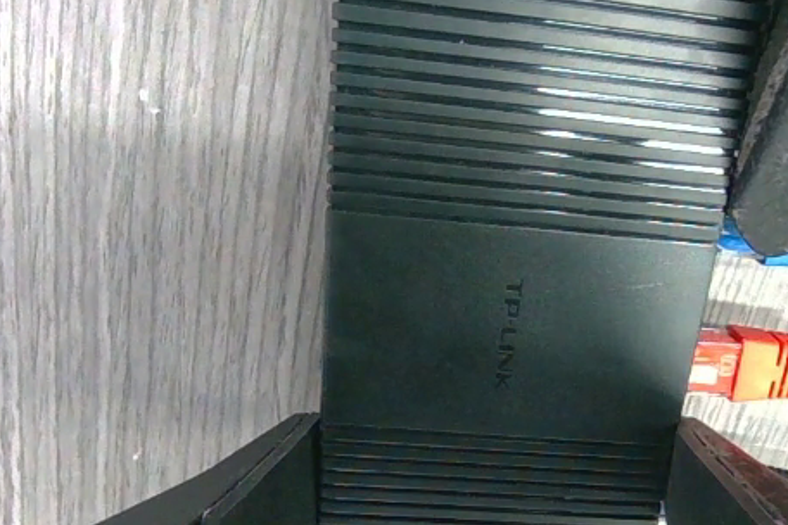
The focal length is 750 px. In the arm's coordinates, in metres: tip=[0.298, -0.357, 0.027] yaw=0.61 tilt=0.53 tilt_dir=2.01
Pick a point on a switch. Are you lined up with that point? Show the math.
Switch: at (514, 318)
Where the gripper would land: (486, 428)
Gap right in the image ≈ 0.004 m
Gap up in the image ≈ 0.028 m
Image right, in the arm's axes = (cos(yaw), sin(yaw)) = (cos(0.61), sin(0.61)) = (0.820, 0.573)
Image up, in the arm's axes = (-sin(yaw), cos(yaw)) = (-0.573, 0.820)
Move = gap right * image right + gap up * image up = 0.004 * (0.820, 0.573) + 0.028 * (-0.573, 0.820) = (-0.013, 0.025) m
Goal = tip + move = (0.298, -0.357) + (-0.013, 0.025) = (0.285, -0.332) m
Distance to move = sqrt((-0.013)^2 + 0.025^2) = 0.028 m
Lined up (within 0.02 m)? 0.028 >= 0.02, so no
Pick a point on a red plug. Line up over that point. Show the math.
Red plug: at (764, 365)
Where the gripper would land: (486, 428)
Gap right in the image ≈ 0.054 m
Gap up in the image ≈ 0.014 m
Image right, in the arm's axes = (cos(yaw), sin(yaw)) = (cos(0.61), sin(0.61)) = (0.820, 0.573)
Image up, in the arm's axes = (-sin(yaw), cos(yaw)) = (-0.573, 0.820)
Move = gap right * image right + gap up * image up = 0.054 * (0.820, 0.573) + 0.014 * (-0.573, 0.820) = (0.036, 0.042) m
Goal = tip + move = (0.298, -0.357) + (0.036, 0.042) = (0.334, -0.315) m
Distance to move = sqrt(0.036^2 + 0.042^2) = 0.055 m
Lined up before the move (within 0.02 m)? 0.055 >= 0.02, so no
